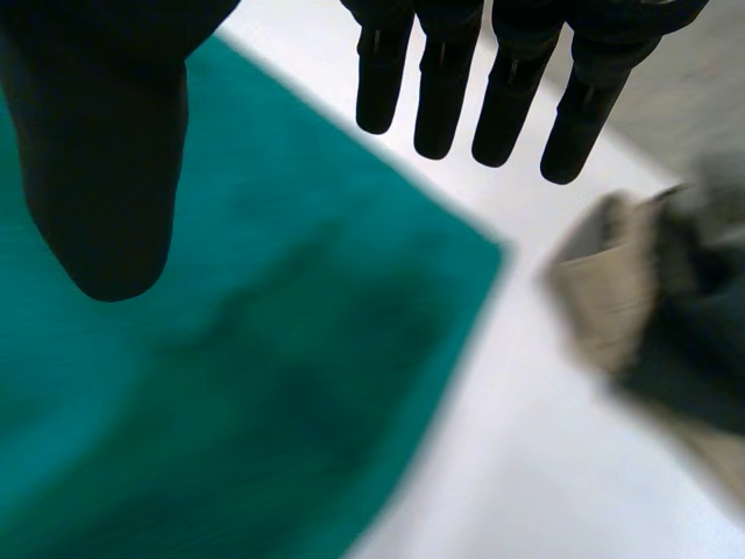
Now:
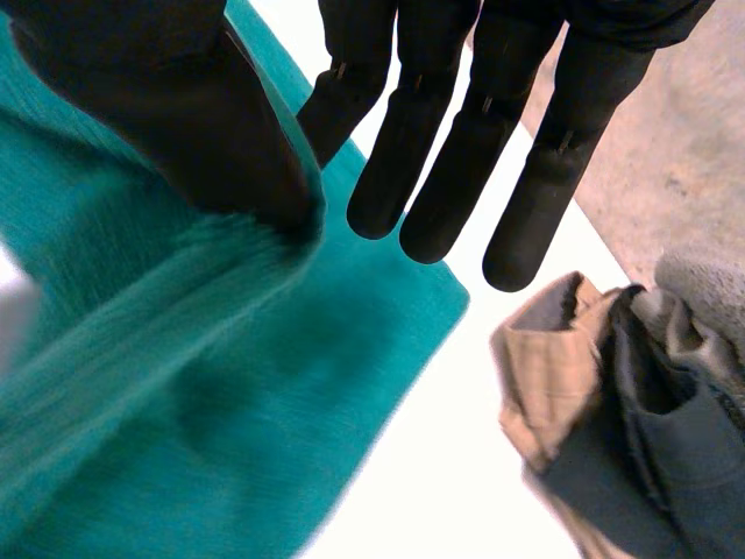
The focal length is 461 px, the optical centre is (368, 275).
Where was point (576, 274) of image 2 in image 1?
[617, 193]
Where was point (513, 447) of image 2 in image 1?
[594, 367]
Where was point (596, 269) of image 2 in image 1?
[640, 182]
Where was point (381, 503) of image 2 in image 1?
[486, 438]
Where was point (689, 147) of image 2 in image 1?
[704, 30]
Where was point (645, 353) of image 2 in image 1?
[700, 246]
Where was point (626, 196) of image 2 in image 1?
[652, 101]
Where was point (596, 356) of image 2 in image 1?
[652, 263]
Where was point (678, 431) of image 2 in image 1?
[742, 306]
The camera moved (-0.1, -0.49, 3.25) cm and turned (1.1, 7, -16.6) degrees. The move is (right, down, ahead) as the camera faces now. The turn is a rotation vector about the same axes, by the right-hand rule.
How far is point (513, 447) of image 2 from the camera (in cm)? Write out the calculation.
In image 1: (594, 367)
Lens distortion: small
Without the rotation = (594, 367) rotated by (-1.1, -7, 16.6) degrees = (495, 422)
Disparity in y = 422 - 447 = -25 px
Pixels from centre = 422 - 275 = 147 px
Depth = (focal length * move down - pixels from centre * move ahead) / disparity = (461 * (-0.49) - 147 * 3.25) / (-25) = (-225.89 - 477.75) / (-25) = -703.64 / (-25) = 28.1 cm
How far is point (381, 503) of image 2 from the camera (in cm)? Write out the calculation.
In image 1: (486, 438)
Lens distortion: small
Without the rotation = (486, 438) rotated by (-1.1, -7, 16.6) degrees = (377, 464)
Disparity in y = 464 - 503 = -39 px
Pixels from centre = 464 - 275 = 189 px
Depth = (focal length * move down - pixels from centre * move ahead) / disparity = (461 * (-0.49) - 189 * 3.25) / (-39) = (-225.89 - 614.25) / (-39) = -840.14 / (-39) = 21.5 cm
